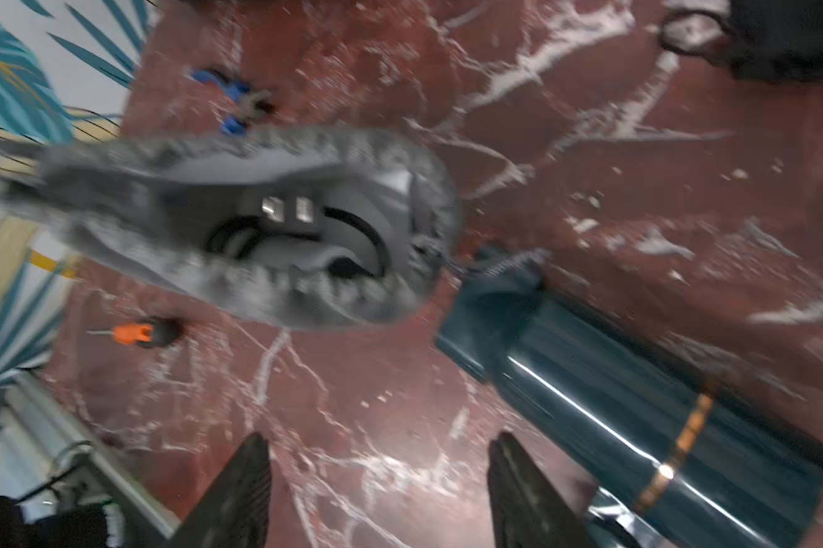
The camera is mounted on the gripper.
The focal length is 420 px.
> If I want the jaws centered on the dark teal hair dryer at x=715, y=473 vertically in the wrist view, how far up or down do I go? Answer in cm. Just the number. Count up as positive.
-6
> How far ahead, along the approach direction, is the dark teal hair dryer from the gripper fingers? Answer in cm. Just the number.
4
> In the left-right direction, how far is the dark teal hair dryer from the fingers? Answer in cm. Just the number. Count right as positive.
+13
